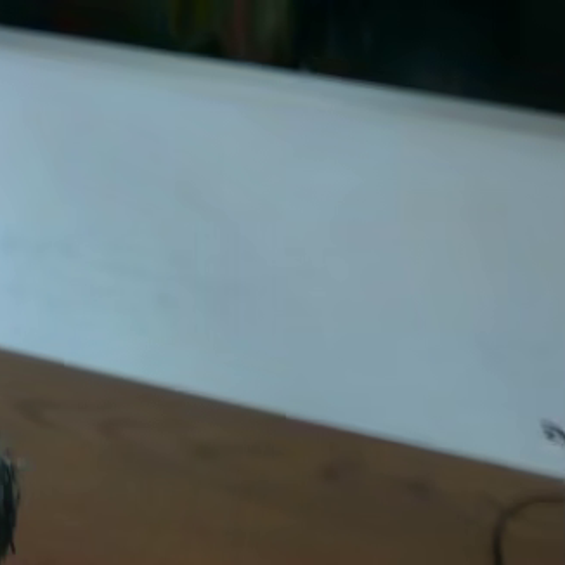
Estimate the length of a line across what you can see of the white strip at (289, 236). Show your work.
Real span: about 37.0 cm
Endpoints: (261, 405), (316, 80)
Span in the image = sqrt((316 - 261)^2 + (405 - 80)^2) = 330 px
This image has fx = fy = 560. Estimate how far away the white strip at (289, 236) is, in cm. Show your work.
Distance from the camera = focal length * real span / span in the image = 560 * 37.0 / 330 = 62.8 cm
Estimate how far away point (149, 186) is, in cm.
61.5
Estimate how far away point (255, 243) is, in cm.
61.7
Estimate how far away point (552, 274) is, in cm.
57.4
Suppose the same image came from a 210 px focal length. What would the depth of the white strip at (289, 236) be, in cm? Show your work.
Distance from the camera = focal length * real span / span in the image = 210 * 37.0 / 330 = 23.5 cm
